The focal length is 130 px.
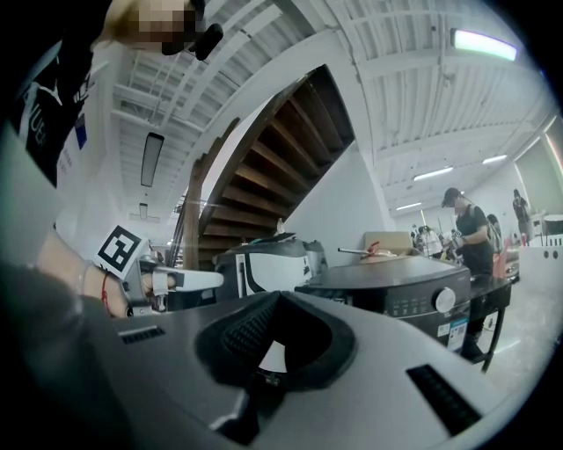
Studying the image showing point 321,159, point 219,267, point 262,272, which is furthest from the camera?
point 321,159

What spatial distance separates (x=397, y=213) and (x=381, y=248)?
200.74 inches

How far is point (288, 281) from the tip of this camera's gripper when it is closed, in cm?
66.9

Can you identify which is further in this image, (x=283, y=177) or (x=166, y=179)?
(x=166, y=179)

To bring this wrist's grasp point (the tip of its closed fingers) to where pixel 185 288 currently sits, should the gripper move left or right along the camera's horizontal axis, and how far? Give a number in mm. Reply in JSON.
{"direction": "left", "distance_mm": 122}

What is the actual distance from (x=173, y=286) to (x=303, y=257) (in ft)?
2.746

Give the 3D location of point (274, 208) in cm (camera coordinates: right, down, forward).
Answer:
(-12.2, -27.2, 194.8)

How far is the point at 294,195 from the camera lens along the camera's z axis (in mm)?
2061

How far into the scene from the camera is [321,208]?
1939 mm

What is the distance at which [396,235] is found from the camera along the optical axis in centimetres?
132.7

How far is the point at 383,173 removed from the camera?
282.8cm

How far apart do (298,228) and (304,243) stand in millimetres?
653

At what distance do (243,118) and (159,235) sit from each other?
5.130m

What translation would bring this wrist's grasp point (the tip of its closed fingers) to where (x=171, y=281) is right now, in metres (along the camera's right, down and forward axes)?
(-0.136, 0.017, 0.026)

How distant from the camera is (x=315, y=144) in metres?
1.502

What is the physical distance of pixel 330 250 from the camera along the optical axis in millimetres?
1810

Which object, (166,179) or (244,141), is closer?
(244,141)

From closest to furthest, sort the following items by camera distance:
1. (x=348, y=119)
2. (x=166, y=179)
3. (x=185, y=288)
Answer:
(x=185, y=288) → (x=348, y=119) → (x=166, y=179)

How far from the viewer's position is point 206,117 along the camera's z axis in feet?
3.929

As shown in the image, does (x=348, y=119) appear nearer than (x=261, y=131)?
No

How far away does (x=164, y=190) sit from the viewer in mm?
2358

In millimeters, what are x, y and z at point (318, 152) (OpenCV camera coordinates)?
(492, -1029, 1654)

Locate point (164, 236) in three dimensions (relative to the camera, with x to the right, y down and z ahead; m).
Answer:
(-4.396, 0.362, 3.927)

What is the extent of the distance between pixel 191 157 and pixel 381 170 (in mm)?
3959

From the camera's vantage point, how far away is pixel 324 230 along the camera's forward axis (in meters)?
1.887

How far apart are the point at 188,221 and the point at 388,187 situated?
5.120 m

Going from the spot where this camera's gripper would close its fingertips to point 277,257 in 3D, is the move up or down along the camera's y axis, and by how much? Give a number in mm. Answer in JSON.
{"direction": "down", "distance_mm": 126}
